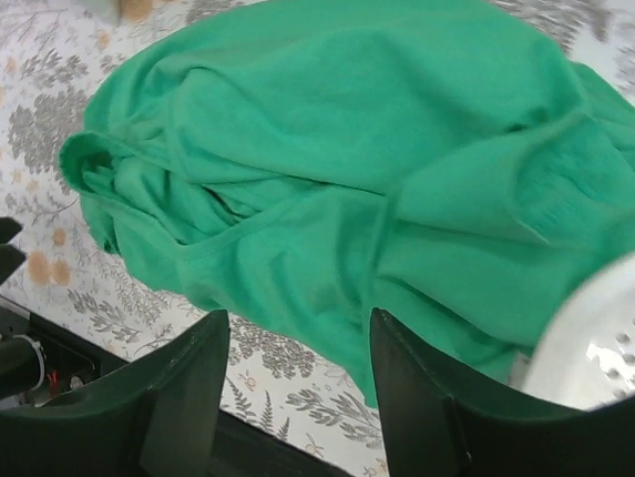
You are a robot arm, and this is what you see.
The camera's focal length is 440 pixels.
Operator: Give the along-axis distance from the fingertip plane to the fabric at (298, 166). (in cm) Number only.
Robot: 13.2
